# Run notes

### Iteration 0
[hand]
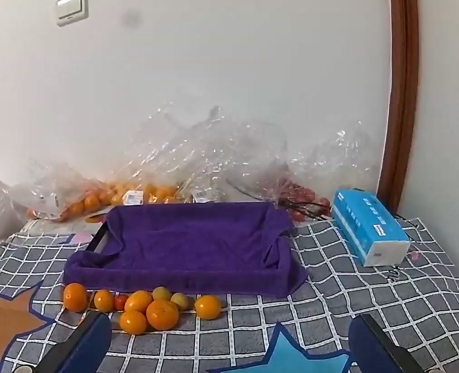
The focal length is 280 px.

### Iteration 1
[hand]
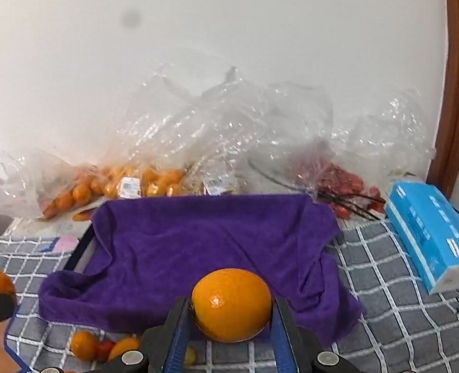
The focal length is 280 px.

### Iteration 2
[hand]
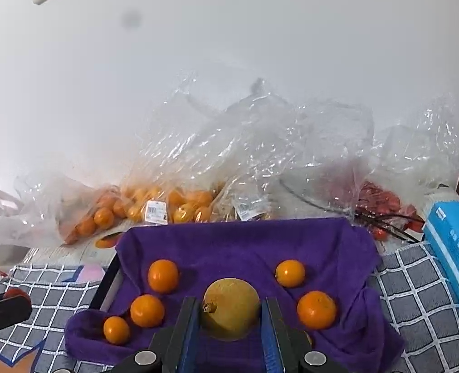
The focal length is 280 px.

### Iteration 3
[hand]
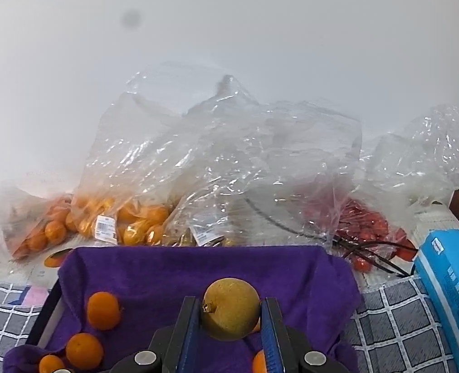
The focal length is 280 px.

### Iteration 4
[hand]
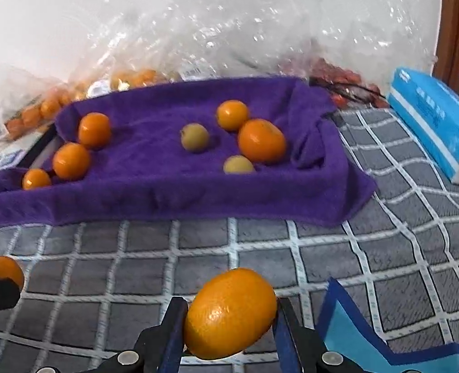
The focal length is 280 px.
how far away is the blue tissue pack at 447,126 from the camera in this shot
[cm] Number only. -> 21
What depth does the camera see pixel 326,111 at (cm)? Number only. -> 26
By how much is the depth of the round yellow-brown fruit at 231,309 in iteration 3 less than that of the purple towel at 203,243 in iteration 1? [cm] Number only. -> 27
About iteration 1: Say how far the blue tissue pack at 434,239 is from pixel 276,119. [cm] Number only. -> 25
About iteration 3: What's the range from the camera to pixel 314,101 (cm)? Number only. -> 39
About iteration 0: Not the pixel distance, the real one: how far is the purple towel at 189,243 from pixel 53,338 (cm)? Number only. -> 28
